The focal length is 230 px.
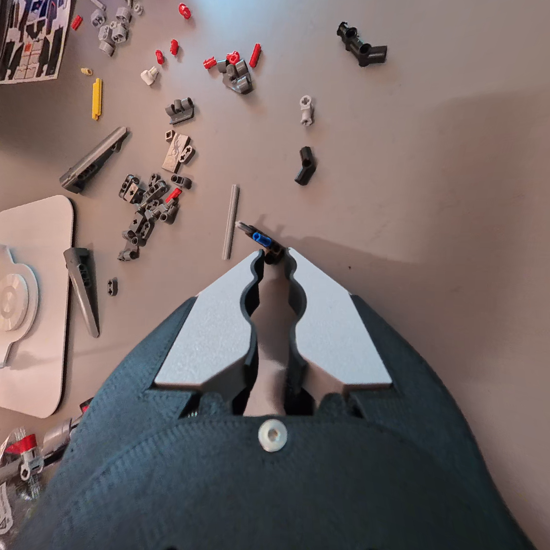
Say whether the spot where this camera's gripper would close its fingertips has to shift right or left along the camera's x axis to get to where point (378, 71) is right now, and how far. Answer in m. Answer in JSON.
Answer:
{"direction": "right", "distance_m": 0.064}

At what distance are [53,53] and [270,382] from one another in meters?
0.45

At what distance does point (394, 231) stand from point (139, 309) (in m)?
0.20

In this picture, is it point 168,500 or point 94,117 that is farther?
point 94,117

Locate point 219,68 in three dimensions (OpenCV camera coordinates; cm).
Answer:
(-4.3, -16.2, 18.1)

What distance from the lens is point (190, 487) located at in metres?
0.04

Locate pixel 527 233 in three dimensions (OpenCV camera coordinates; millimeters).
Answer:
(122, -20, 112)

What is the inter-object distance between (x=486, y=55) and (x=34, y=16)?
20.48 inches

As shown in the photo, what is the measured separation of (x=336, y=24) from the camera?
15.6cm

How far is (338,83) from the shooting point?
0.15 metres

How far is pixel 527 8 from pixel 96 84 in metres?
0.34

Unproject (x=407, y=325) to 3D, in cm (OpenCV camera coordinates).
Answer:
(7.3, 2.8, 12.7)

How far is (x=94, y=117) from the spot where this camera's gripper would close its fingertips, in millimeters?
253

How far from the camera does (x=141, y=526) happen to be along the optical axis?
0.04 meters

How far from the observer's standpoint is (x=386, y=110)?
14.0 cm

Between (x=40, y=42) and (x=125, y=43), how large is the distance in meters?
0.17

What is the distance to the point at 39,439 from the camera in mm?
232

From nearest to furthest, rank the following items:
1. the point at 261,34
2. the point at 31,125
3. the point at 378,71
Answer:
1. the point at 378,71
2. the point at 261,34
3. the point at 31,125

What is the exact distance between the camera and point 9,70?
321 mm

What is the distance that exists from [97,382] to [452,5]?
37.0 centimetres

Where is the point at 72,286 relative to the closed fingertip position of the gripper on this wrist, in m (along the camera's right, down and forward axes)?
(-0.205, 0.028, 0.082)

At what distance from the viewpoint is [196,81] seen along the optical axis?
19.6cm

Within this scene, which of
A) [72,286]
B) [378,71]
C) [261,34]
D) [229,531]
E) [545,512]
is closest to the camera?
[229,531]

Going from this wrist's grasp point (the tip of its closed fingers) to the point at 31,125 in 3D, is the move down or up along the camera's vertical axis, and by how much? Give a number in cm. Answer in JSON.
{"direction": "up", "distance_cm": 17.1}

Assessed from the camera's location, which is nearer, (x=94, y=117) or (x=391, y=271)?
(x=391, y=271)

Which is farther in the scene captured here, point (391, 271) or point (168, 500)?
point (391, 271)

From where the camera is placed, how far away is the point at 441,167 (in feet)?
0.42
